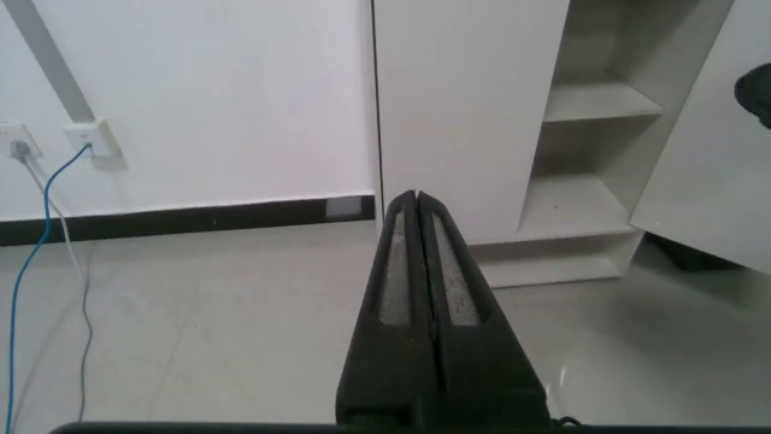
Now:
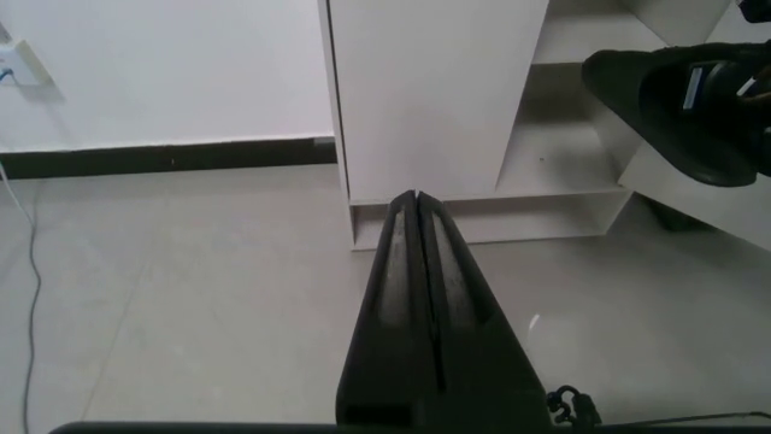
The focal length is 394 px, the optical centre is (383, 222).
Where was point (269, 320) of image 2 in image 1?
[309, 364]
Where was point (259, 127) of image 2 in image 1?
[296, 188]
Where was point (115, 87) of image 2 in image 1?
[173, 155]
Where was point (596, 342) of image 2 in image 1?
[629, 378]
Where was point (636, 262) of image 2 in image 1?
[656, 300]
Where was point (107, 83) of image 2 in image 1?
[167, 153]
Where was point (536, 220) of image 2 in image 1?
[556, 264]
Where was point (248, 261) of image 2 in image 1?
[287, 309]
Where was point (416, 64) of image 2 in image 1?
[446, 123]
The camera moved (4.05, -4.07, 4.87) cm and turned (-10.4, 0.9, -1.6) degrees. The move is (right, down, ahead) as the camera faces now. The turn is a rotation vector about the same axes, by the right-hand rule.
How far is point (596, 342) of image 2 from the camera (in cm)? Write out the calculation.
In image 1: (629, 378)
Lens distortion: small
Corrected for the turn = (629, 378) rotated by (10.4, -0.9, 1.6) degrees = (605, 305)
Shift in y = 305 - 342 = -37 px
Pixels from centre = 305 - 222 = 83 px
Depth = (focal length * move down - pixels from centre * move ahead) / shift = (394 * (-4.07) - 83 * 4.87) / (-37) = (-1603.58 - 404.21) / (-37) = -2007.79 / (-37) = 54.3 cm
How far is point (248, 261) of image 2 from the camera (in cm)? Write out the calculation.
In image 1: (287, 309)
Lens distortion: small
Corrected for the turn = (287, 309) rotated by (10.4, -0.9, 1.6) degrees = (281, 234)
Shift in x = 281 - 248 = 33 px
Pixels from centre = 281 - 383 = -102 px
Depth = (focal length * move right - pixels from centre * move ahead) / shift = (394 * 4.05 - (-102) * 4.87) / 33 = (1595.7 - (-496.74)) / 33 = 2092.44 / 33 = 63.4 cm
